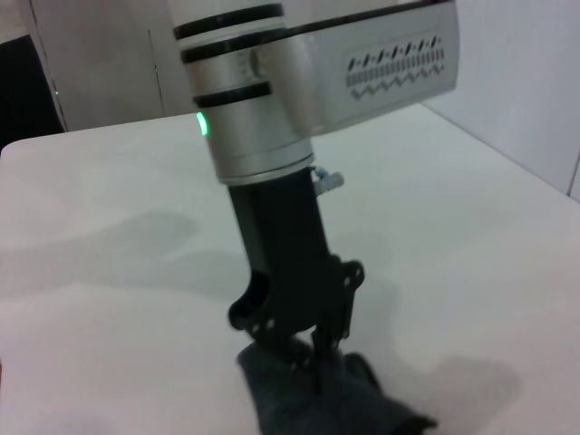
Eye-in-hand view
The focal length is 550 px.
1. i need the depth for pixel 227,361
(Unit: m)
About 0.421 m from the camera.
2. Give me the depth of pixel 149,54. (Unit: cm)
Maybe 162.3 cm.
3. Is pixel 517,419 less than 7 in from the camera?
no
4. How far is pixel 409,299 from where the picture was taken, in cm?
Estimated at 47.5 cm.
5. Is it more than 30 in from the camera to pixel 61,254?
no
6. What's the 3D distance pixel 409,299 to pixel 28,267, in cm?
It comes to 35.0 cm.
